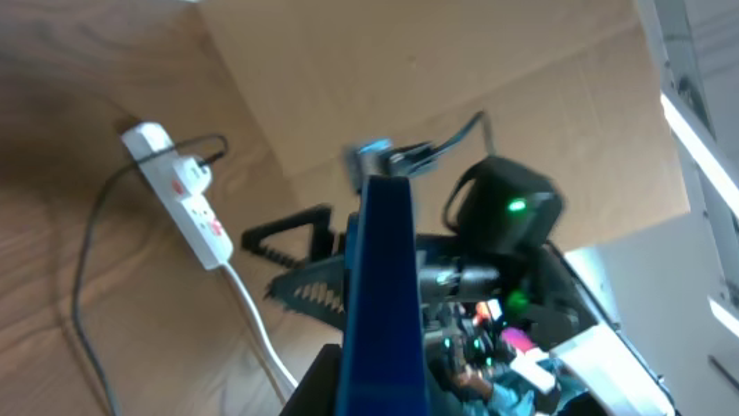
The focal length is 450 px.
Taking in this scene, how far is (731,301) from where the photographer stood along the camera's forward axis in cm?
352.8

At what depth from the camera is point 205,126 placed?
0.776m

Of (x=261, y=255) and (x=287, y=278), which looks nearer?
(x=287, y=278)

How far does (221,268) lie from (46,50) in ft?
1.112

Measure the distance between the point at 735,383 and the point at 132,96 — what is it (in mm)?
4972

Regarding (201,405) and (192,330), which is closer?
(201,405)

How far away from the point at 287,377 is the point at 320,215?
1.383 feet

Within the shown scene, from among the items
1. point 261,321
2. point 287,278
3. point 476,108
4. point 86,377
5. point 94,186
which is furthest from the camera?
point 476,108

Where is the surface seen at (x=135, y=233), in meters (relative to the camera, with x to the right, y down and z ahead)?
(-0.272, 0.030, 0.524)

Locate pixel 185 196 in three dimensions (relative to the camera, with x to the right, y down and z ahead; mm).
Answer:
(-234, -15, 575)

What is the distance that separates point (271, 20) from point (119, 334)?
67.7 cm

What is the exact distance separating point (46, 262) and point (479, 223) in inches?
14.97

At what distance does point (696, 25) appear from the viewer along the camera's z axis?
101.29 inches

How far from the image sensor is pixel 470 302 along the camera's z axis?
402 mm

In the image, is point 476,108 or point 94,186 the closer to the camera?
point 94,186

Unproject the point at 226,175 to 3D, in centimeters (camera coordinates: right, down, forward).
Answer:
(-24.5, -5.6, 77.7)

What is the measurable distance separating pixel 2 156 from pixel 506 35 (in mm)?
791

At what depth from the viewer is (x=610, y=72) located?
2.788 ft

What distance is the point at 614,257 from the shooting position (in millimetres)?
3532

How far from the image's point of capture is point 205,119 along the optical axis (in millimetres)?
787

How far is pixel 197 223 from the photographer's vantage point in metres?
0.597

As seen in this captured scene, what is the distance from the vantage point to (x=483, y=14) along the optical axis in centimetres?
84.2

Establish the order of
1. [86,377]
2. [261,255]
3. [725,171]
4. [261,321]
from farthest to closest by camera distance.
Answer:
1. [725,171]
2. [261,321]
3. [86,377]
4. [261,255]
